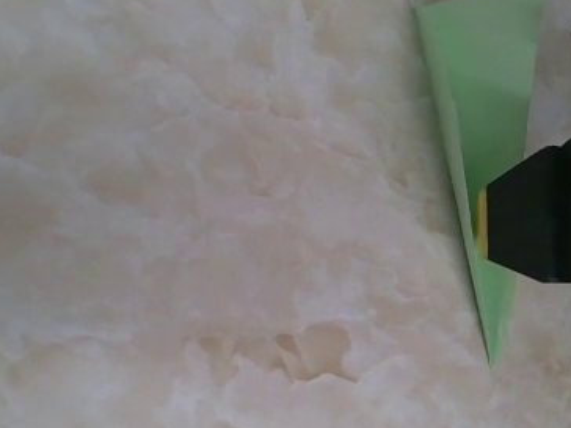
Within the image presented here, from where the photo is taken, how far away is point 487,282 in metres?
0.344

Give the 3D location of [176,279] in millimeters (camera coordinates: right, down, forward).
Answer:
(-45, 27, 253)

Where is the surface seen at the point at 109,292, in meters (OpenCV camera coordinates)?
(-0.069, 0.031, 0.237)

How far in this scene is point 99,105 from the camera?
26.0 cm

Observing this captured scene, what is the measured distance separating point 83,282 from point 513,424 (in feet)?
0.766

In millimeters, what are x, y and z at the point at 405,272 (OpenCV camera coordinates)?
(61, 30, 318)

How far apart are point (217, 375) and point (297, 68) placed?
16.2 centimetres

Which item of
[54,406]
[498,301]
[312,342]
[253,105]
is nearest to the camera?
[54,406]

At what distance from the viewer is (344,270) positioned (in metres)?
0.298

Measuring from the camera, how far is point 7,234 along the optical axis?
22.4 centimetres

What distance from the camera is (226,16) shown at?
0.310 meters

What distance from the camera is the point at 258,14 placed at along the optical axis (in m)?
0.321

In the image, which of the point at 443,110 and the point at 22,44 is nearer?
the point at 22,44

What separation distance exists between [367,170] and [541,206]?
87 millimetres

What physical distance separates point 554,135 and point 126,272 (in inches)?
12.00

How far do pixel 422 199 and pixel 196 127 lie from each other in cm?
13.2

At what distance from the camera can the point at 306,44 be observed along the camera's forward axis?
331 millimetres

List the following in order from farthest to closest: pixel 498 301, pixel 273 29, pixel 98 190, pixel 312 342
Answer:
pixel 498 301
pixel 273 29
pixel 312 342
pixel 98 190

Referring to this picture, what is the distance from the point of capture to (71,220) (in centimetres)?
23.8

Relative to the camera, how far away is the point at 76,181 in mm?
244

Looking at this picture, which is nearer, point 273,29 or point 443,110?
point 273,29

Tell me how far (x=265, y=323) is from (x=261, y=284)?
0.69 inches

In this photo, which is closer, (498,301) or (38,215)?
(38,215)
